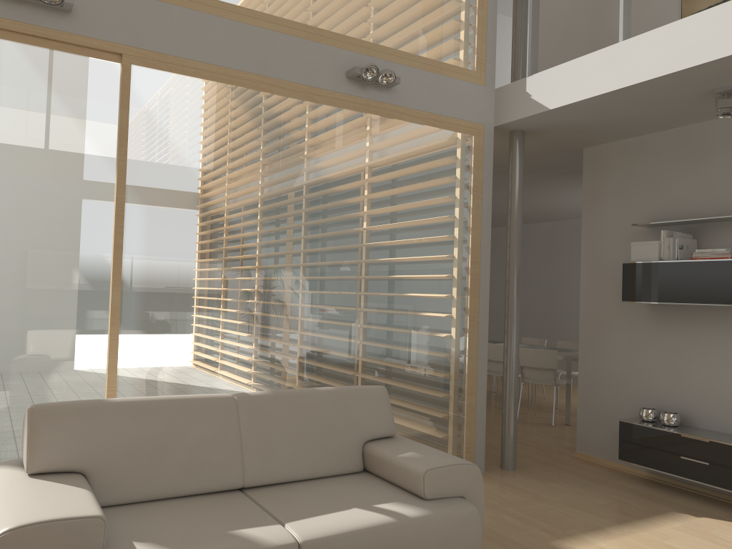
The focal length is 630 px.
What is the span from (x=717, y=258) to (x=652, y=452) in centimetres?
146

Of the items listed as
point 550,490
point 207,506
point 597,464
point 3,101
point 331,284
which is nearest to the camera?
point 207,506

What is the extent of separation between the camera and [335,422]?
325 cm

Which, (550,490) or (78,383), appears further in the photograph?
(550,490)

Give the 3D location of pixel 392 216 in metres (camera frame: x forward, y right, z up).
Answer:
(4.49, 0.18, 0.41)

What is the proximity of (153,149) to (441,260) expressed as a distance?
2.17 metres

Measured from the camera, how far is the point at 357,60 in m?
4.35

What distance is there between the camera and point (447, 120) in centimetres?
475

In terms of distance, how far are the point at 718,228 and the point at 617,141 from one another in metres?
1.17

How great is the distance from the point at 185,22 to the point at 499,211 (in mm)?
6830

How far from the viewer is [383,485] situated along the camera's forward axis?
307 centimetres

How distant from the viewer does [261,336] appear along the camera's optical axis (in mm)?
3971

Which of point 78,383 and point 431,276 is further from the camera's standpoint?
point 431,276

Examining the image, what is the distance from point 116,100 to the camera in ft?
11.7

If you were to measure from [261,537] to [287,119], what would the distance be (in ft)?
8.56

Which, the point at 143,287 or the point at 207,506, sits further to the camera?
the point at 143,287

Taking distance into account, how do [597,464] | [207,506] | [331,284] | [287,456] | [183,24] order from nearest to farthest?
1. [207,506]
2. [287,456]
3. [183,24]
4. [331,284]
5. [597,464]

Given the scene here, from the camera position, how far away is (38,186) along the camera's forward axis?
3.35m

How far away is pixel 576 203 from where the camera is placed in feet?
28.7

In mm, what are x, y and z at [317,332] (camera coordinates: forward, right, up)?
(4173, -322, -384)

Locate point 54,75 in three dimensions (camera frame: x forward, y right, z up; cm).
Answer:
(340, -167, 107)

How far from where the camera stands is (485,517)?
12.8 feet

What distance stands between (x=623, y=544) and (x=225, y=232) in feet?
9.55
